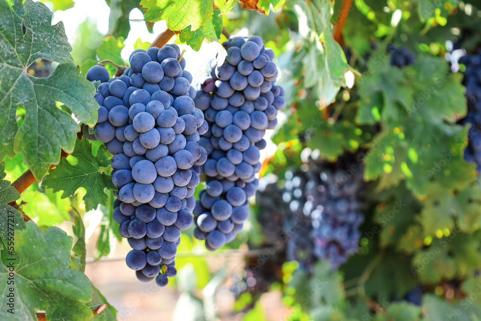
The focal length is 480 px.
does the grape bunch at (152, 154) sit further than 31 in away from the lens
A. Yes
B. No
B.
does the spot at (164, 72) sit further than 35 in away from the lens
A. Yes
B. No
B.
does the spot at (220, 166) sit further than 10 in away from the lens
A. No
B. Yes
B.
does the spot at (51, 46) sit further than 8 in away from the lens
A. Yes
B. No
A.
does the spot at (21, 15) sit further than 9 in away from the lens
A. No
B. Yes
B.
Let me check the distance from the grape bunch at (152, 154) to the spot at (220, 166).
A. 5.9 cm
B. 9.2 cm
B.
